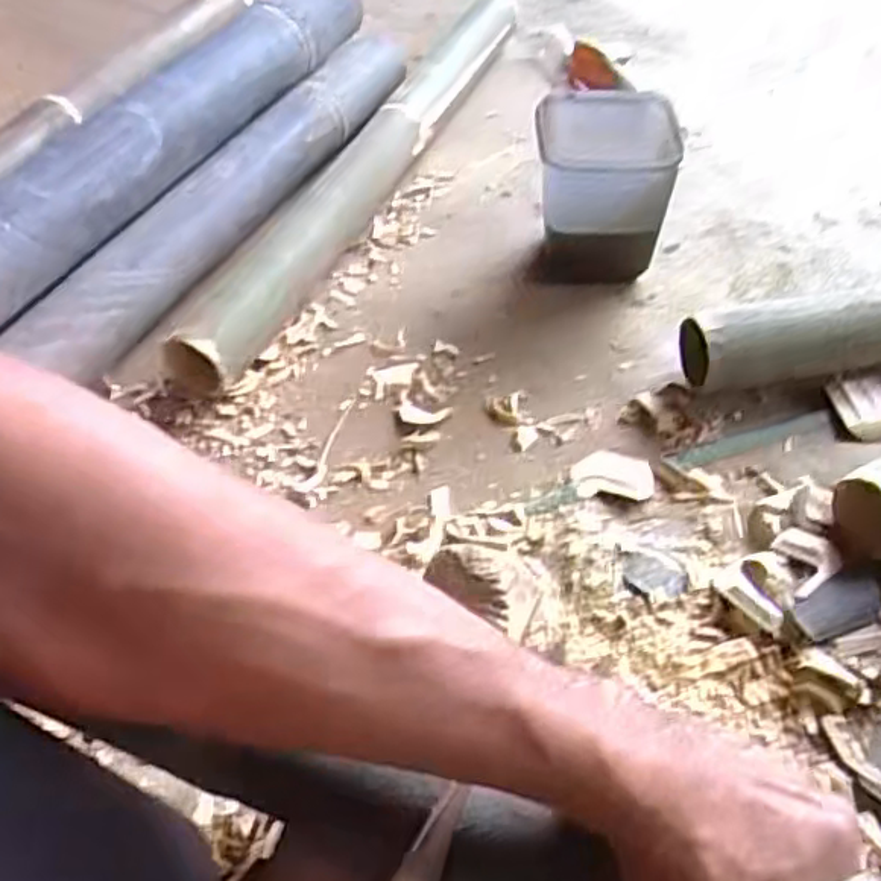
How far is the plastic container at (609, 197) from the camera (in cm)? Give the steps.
Opposite edges: (609, 90), (609, 282)
Actual size: about 16.0 cm
Apparent size = 282 - 90 = 192 px
Focal length: about 890 px
Depth = focal length * actual size / apparent size = 890 * 16.0 / 192 = 74.2 cm
